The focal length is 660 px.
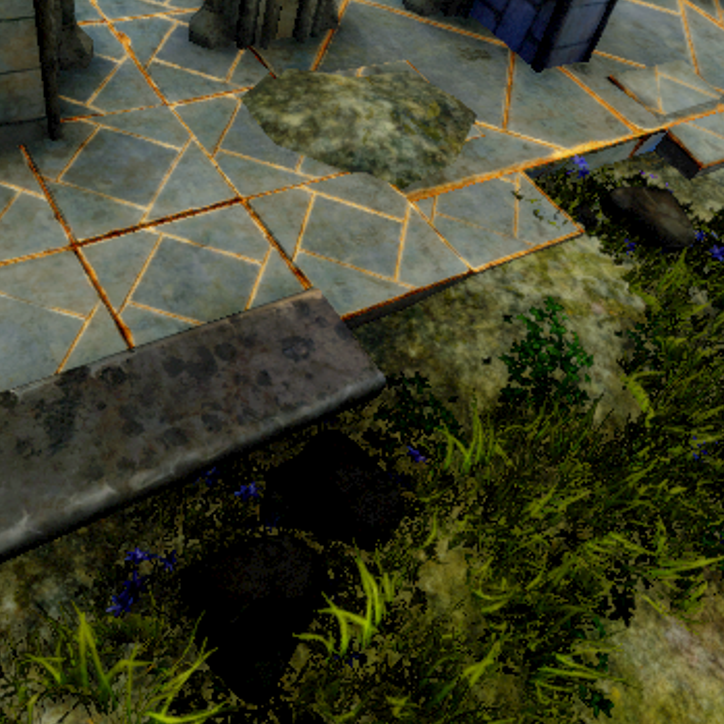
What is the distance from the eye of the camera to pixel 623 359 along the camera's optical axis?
439cm

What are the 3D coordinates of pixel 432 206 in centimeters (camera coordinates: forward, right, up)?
(469, 45, 107)

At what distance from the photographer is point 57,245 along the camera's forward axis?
3579 mm

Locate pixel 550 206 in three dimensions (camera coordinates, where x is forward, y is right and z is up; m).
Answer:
(5.05, 1.33, 1.12)

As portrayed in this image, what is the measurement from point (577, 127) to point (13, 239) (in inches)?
178

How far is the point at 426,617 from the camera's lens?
3177 millimetres

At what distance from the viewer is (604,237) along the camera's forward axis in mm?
5201

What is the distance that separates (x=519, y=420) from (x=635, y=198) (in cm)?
257

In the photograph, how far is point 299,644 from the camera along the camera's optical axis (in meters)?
2.90

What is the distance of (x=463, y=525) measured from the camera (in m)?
3.27

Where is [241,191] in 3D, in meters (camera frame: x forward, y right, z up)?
(4.26, -0.80, 1.10)

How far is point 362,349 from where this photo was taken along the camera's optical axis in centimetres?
365

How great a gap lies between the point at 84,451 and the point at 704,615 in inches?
131

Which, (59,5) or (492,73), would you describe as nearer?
(59,5)

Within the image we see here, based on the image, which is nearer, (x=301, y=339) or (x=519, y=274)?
(x=301, y=339)

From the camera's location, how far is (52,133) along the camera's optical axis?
13.2 ft

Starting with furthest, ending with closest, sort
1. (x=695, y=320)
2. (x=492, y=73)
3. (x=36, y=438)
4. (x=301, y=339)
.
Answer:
(x=492, y=73) → (x=695, y=320) → (x=301, y=339) → (x=36, y=438)

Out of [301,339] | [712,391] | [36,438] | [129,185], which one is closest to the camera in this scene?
[36,438]

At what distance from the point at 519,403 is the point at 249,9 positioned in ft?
11.6

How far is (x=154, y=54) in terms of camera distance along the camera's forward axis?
4908 millimetres

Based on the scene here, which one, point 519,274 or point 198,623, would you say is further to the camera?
point 519,274

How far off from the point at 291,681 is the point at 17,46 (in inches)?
141

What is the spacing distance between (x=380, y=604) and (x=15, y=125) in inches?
136
